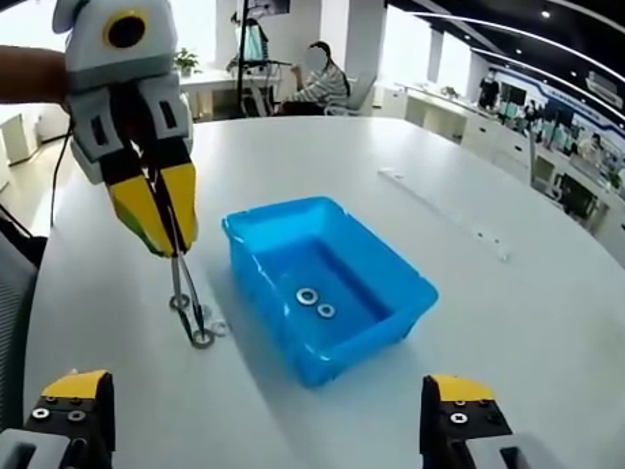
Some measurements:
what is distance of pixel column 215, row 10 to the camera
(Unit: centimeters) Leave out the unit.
288.1
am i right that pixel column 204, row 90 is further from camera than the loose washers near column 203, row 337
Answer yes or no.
yes
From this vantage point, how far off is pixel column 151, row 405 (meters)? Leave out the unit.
0.147
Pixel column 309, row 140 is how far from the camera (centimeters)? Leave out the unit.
66.0
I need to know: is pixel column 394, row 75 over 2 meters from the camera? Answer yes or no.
yes
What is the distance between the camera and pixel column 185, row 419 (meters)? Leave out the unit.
0.147
